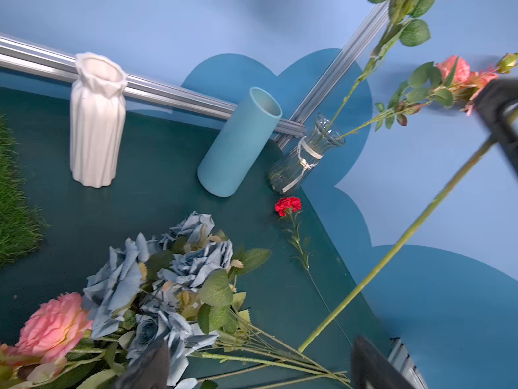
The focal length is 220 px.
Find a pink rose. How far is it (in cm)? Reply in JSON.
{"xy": [54, 328], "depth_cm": 21.0}
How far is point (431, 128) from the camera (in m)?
0.526
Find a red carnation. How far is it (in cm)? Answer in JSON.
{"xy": [291, 202], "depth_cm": 56.4}
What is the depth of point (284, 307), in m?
0.454
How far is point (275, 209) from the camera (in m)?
0.586
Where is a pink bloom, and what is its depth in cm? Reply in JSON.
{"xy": [462, 70], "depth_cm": 43.9}
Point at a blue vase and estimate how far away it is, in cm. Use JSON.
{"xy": [243, 136], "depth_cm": 39.4}
